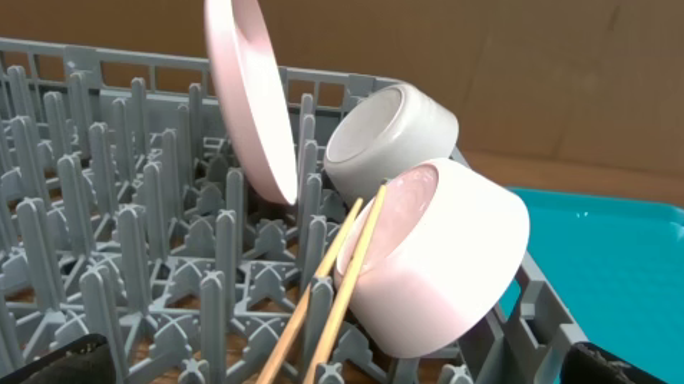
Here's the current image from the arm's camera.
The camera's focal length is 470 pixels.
<question>depth from camera for the point at x=667, y=304
(in centimetres) Round it. Leave out the unit.</question>
<answer>39</answer>
<question>hey which is further back, the point at x=650, y=254 or the point at x=134, y=27</question>
<answer>point at x=134, y=27</answer>
<question>distance from the point at x=459, y=76 to the point at x=640, y=68, in centimetres? Round it. Leave out the unit.</question>
<answer>22</answer>
<question>How far does the point at x=594, y=284 lie from the point of view of this shot, in centimetres? Round it. Leave out the unit.</question>
<answer>40</answer>
<question>what depth is the point at x=640, y=68 at
(in centimetres) Round it. Leave out the unit.</question>
<answer>57</answer>
<question>What's the depth of the point at x=549, y=217 in this frame, in centimetres? Round it. Leave out the unit.</question>
<answer>49</answer>
<question>What is the distance between the camera and the point at x=459, y=76, in centimetres? Round it. Leave out the unit.</question>
<answer>58</answer>
<question>The point at x=549, y=217 to the point at x=134, y=27, how far, in centimetres? Round it. Leave out the unit.</question>
<answer>52</answer>
